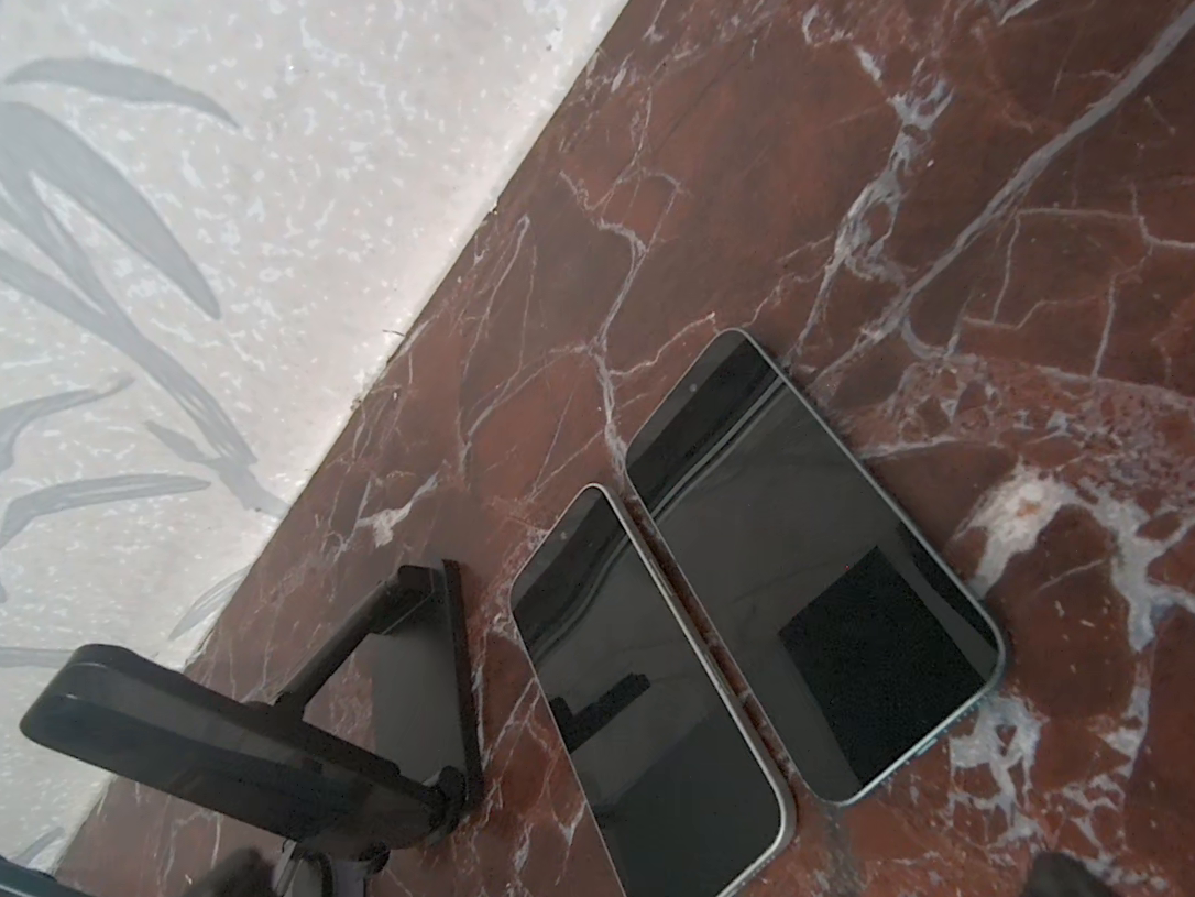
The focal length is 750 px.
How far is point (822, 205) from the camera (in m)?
0.277
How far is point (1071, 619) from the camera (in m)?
0.190
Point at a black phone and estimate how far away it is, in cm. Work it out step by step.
Position in the image: (676, 769)
Edges: (565, 511), (728, 896)
Size in the image = sqrt((728 - 565)^2 + (896 - 511)^2) = 418 px
Actual size: about 14.7 cm
Distance = focal length * actual size / size in the image = 750 * 14.7 / 418 = 26.4 cm
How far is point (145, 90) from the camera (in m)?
0.380
